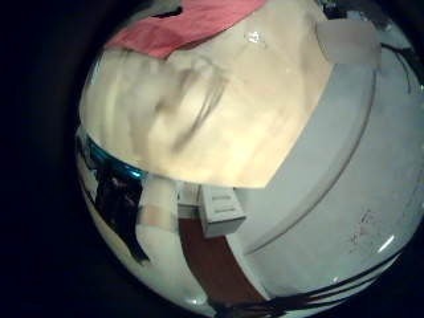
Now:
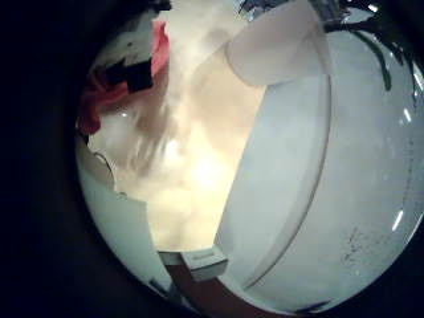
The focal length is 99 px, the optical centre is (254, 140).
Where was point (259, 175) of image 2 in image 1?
[298, 141]
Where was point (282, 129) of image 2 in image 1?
[329, 105]
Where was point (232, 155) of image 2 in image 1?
[309, 104]
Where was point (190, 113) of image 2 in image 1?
[297, 63]
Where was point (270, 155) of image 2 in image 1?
[313, 126]
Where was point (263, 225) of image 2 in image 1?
[290, 187]
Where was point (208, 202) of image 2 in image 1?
[286, 135]
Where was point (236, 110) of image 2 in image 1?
[318, 73]
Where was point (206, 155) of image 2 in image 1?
[298, 96]
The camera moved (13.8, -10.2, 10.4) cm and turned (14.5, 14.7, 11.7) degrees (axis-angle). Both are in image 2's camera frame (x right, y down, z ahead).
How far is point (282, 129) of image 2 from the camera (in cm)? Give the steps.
In image 1: (329, 105)
Lens distortion: too large to triangulate
Depth by eye ≈ 70.0 cm
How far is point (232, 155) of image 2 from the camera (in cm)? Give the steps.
In image 1: (309, 104)
Lens distortion: too large to triangulate
Depth by eye ≈ 24.7 cm
